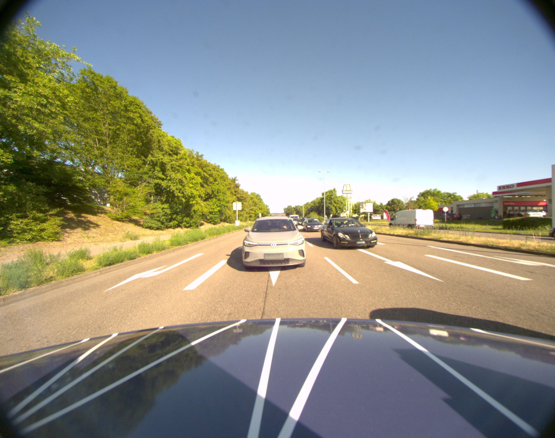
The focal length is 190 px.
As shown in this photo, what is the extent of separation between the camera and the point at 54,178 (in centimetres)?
1152

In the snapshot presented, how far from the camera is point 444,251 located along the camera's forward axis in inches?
342

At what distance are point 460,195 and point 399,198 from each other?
63.6 ft

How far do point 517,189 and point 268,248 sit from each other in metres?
42.4

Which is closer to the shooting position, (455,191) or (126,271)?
(126,271)

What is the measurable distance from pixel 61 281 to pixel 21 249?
5.76 m

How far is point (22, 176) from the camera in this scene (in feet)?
37.6

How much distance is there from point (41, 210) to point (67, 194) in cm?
438

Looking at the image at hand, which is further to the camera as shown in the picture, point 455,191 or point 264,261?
point 455,191

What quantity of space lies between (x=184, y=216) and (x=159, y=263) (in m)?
15.0

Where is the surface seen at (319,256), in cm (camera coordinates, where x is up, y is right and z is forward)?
(-149, 172, 814)

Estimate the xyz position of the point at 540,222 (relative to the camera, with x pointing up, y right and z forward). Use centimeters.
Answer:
(-12, 2648, 1971)

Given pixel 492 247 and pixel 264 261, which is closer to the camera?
pixel 264 261

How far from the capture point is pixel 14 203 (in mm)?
8198

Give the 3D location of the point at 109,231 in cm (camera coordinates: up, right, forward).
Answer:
(-69, -1142, 1321)

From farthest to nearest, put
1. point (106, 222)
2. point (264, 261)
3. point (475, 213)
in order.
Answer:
1. point (475, 213)
2. point (106, 222)
3. point (264, 261)

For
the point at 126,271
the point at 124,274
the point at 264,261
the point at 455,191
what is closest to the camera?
the point at 264,261

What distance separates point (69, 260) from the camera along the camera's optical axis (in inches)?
264

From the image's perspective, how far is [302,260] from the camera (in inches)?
215

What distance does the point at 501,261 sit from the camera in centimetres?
663

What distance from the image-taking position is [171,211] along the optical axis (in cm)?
1750

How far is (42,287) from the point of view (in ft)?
15.3

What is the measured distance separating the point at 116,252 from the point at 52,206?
1081 cm
